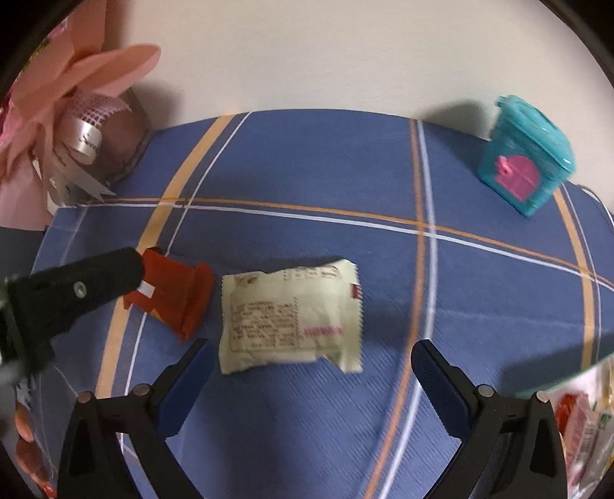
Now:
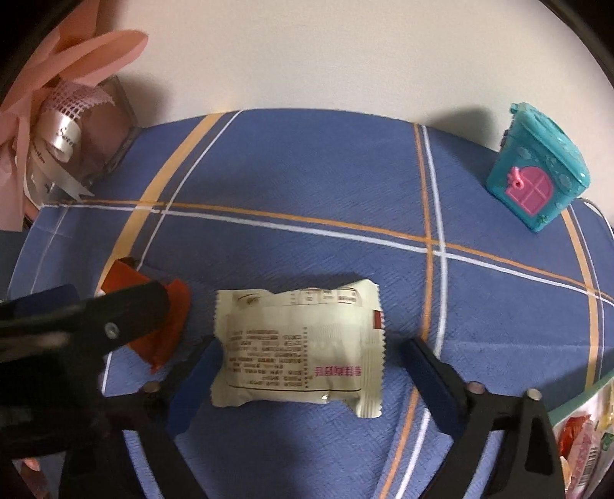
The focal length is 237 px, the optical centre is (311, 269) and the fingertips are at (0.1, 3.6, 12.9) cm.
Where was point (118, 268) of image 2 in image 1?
[149, 256]
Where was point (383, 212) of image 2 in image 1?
[379, 200]
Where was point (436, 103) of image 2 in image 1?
[430, 99]
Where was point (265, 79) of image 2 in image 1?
[270, 83]
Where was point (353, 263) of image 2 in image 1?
[352, 244]
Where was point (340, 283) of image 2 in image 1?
[326, 262]
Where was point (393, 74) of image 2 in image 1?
[387, 75]
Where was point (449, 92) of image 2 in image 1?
[441, 89]
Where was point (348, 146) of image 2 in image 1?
[347, 142]
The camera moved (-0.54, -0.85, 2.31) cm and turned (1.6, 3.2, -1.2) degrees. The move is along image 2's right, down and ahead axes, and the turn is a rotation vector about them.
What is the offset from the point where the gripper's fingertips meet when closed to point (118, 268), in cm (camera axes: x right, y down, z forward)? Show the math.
Match in image 1: (149, 256)
Lens distortion: too large to triangulate
Depth ≈ 11.2 cm
Right of the camera ≈ -12.1 cm
Down from the camera ≈ -0.1 cm
From the fingertips = (right, down, depth) - fingertips = (-12.1, -0.1, 11.2) - (0.1, 3.6, 12.9) = (-12.2, -3.7, -1.7) cm
Between the fingers? no
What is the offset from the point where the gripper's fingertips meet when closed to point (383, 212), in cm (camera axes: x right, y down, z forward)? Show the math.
Match in image 1: (379, 200)
Lens distortion: small
With the camera's turn undone = (379, 200) rotated by (-1.6, -3.2, 1.2) degrees = (366, 209)
Disparity in x = 366 - 383 = -17 px
Pixels from centre = 366 - 311 = 55 px
Depth = (focal length · move right - pixels from centre · move ahead) / disparity = (237 · (-0.54) - 55 · 2.31) / (-17) = (-127.98 - 127.05) / (-17) = -255.03 / (-17) = 15.0 cm
Right of the camera ≈ 4.9 cm
Down from the camera ≈ -3.8 cm
From the fingertips = (right, down, depth) - fingertips = (4.9, -3.8, 15.0) - (0.1, 3.6, 12.9) = (4.8, -7.4, 2.1) cm
Between the fingers? no
